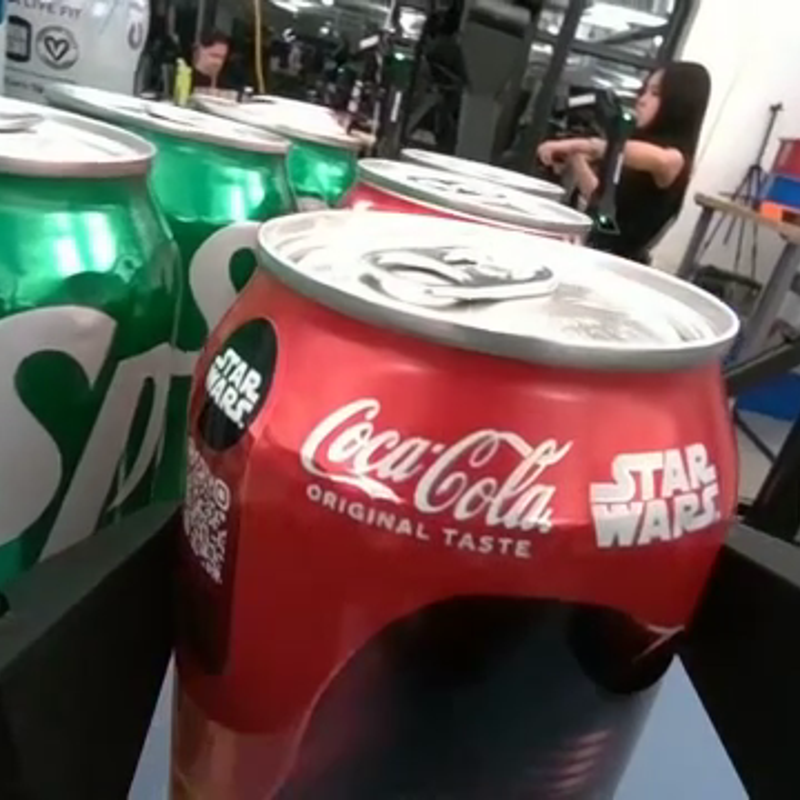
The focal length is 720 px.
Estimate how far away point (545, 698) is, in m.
0.073
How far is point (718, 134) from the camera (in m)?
4.738
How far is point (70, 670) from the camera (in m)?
0.069
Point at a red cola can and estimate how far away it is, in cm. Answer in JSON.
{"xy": [463, 501], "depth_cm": 6.6}
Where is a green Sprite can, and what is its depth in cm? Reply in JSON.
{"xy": [221, 187], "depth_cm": 14.7}
